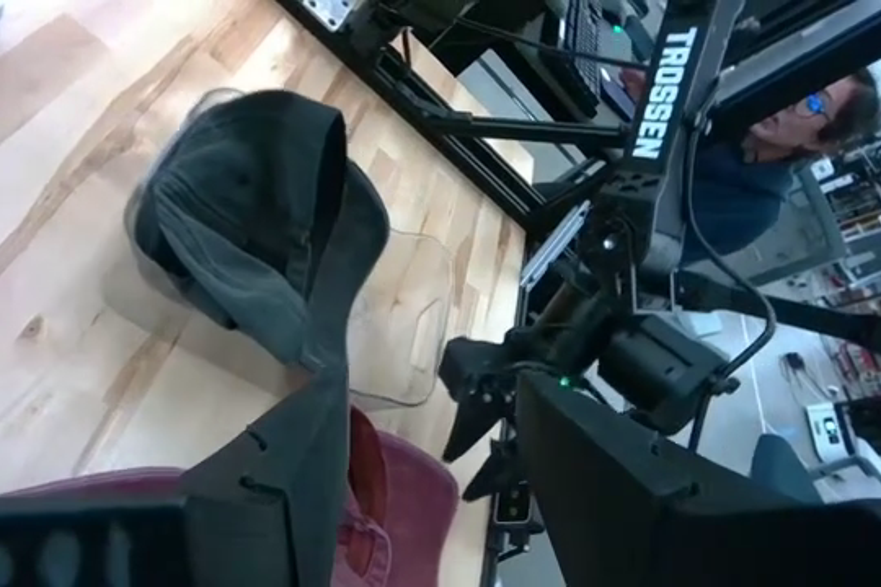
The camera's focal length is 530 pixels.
Q1. how much to nudge the hand left or right for the dark hat @ <258, 214>
Tell me briefly.
A1. Roughly 112 mm left.

Q2. Still short of the dark hat @ <258, 214> after the jaws advance 460 mm straight ahead? Yes or no?
A2. no

